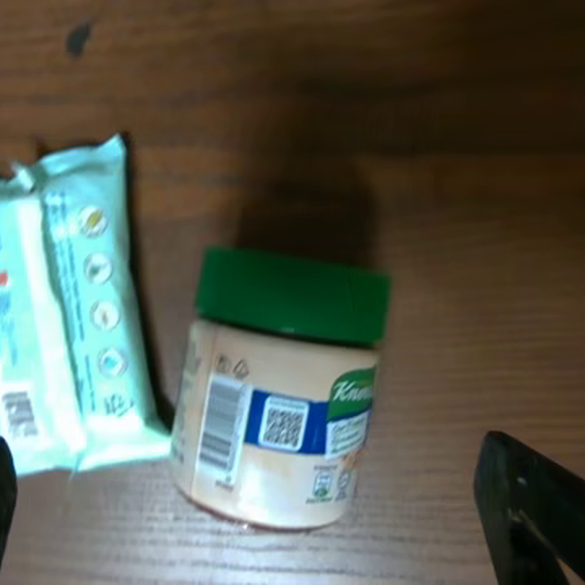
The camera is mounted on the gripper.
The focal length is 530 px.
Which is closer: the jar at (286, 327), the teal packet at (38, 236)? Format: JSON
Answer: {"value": "jar"}
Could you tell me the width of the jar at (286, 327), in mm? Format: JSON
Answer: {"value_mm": 60}
